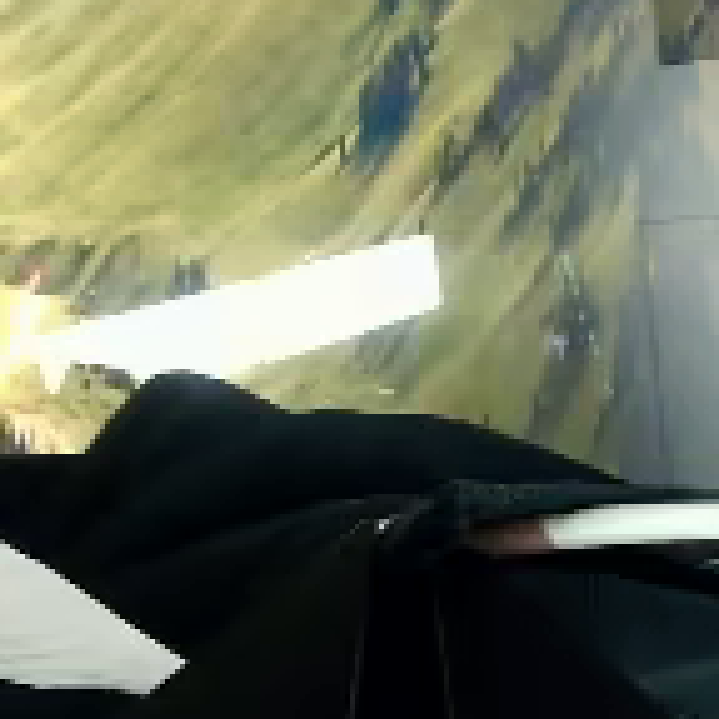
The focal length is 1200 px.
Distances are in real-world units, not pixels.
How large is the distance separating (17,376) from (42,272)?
39mm

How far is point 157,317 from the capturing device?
0.47 m

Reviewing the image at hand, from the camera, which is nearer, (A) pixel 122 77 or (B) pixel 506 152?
(A) pixel 122 77

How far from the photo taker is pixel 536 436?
645 mm

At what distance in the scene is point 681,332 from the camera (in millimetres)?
747

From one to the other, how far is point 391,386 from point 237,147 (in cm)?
13.8

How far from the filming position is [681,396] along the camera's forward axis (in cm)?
75.0

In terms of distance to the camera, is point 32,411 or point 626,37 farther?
point 626,37

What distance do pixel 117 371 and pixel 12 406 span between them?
45mm

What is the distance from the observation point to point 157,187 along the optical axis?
472 mm

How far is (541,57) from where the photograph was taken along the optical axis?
647mm

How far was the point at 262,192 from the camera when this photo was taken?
510 mm

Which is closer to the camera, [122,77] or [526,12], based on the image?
[122,77]

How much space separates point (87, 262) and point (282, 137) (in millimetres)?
113

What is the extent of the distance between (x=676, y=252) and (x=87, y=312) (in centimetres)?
42.7

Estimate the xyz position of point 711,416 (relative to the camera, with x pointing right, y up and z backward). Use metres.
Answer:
(0.229, -0.037, -0.776)

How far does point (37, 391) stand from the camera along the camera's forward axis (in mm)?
434

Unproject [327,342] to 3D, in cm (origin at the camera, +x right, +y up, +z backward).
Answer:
(-1.4, 0.8, -53.6)

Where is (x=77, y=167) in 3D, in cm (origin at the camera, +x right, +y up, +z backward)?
(-10.4, 7.1, -44.5)

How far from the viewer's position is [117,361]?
45.8 cm

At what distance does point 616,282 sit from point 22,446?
0.39 m
